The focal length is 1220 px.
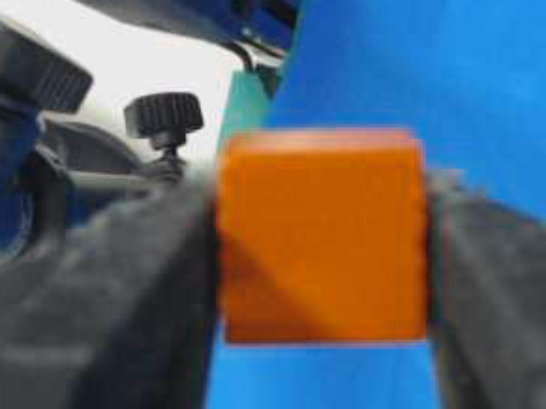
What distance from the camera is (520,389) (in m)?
0.097

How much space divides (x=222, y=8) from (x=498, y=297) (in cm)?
19.2

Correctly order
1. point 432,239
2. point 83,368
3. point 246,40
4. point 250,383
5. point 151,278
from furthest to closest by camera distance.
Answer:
point 250,383 → point 246,40 → point 432,239 → point 151,278 → point 83,368

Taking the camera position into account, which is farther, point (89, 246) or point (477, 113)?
point (477, 113)

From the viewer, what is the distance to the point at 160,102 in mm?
439

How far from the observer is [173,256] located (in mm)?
121

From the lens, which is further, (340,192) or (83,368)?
(340,192)

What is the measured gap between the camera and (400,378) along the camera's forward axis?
399 millimetres

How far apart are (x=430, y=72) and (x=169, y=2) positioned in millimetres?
168

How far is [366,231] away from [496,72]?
27.3 centimetres

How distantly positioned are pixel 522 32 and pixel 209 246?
276 millimetres

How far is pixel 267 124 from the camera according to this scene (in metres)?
0.387

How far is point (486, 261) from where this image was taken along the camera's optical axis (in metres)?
0.115

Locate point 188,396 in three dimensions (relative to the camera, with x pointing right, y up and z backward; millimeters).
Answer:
(-9, -21, -134)

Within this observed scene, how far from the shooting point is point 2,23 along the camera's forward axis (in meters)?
0.280

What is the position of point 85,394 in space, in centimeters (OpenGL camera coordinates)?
(-1.4, -1.4, -9.2)

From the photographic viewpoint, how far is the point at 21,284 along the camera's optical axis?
0.111 meters

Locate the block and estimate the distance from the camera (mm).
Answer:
(321,237), 133 mm
